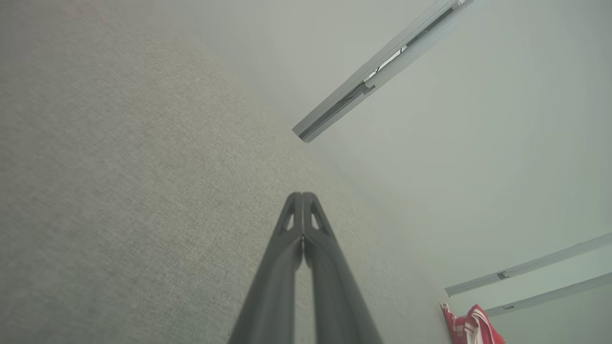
### Depth of the spot at pixel (82,240) from the viewer in centimetres? Write numbers in words.
Thirteen centimetres.

### Tell me how far into the scene the spot at pixel (123,69) sits, measured from the camera. Report lengths in centimetres. Write numbers in words.
Twenty-one centimetres.

### Quick sanity check: the spot at pixel (282,255) more than 12 centimetres out from the camera?
No.

